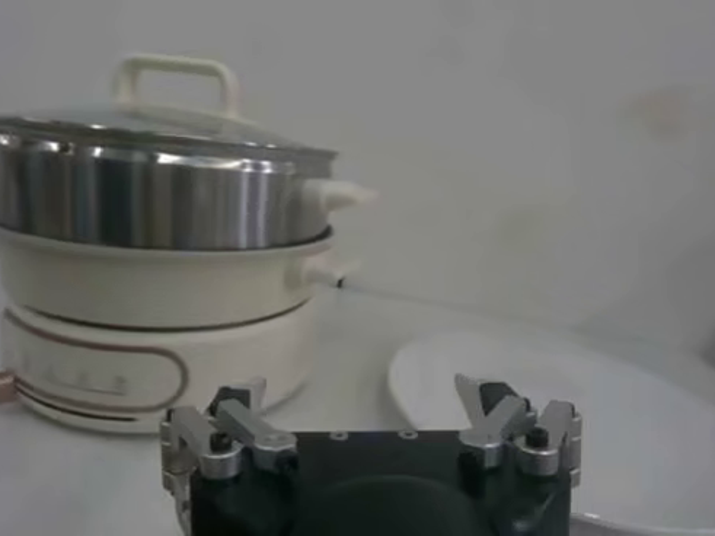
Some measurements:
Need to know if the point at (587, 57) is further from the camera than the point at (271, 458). yes
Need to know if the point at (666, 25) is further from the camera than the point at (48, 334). yes
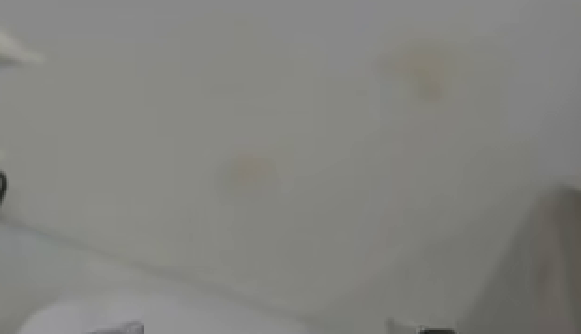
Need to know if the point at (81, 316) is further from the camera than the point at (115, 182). no
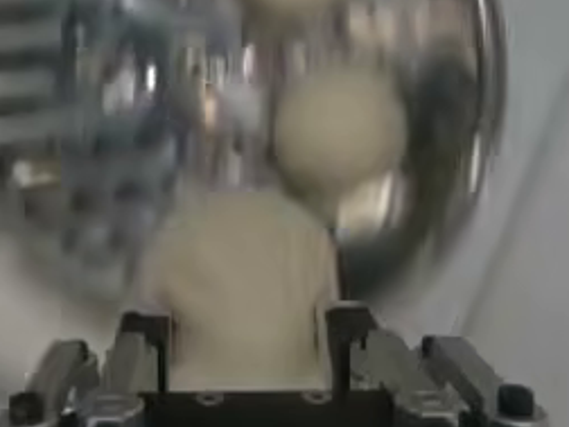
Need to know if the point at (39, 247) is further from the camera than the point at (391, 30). no
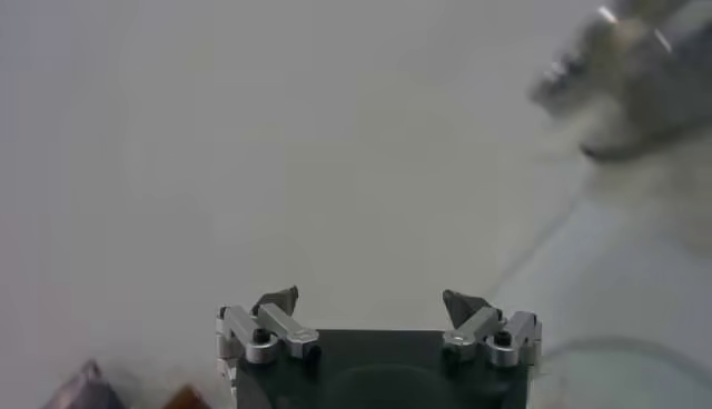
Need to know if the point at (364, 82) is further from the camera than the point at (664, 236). yes
